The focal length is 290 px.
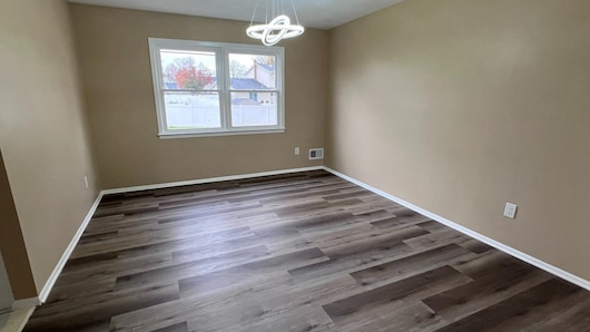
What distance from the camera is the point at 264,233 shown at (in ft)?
9.37

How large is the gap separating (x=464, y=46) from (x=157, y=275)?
335 centimetres

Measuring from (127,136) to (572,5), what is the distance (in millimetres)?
4633

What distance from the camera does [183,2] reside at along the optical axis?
3.32 m

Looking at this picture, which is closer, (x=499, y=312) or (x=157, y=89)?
(x=499, y=312)

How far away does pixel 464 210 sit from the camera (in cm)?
292

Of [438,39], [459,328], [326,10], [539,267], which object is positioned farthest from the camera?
[326,10]

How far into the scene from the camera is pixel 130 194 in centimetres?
391

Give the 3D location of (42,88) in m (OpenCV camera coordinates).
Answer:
(-2.06, -0.63, 2.31)

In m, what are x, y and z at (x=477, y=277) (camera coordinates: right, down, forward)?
(1.39, 0.86, 2.21)

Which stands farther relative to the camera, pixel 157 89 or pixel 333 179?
pixel 333 179

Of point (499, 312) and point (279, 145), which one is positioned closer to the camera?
point (499, 312)

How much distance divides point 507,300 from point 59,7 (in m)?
4.70

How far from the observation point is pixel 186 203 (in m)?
3.61

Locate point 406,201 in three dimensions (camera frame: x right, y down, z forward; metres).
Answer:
(1.39, 0.44, 3.61)

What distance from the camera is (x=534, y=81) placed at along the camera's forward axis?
2.27 metres

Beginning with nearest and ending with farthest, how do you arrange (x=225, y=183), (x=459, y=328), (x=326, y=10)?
(x=459, y=328) < (x=326, y=10) < (x=225, y=183)

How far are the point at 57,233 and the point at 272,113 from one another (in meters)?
3.23

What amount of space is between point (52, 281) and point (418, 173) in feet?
11.7

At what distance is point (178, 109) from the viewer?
4.12m

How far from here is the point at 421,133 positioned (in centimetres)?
331

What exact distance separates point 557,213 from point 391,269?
1318 millimetres

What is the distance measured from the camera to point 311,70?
189 inches
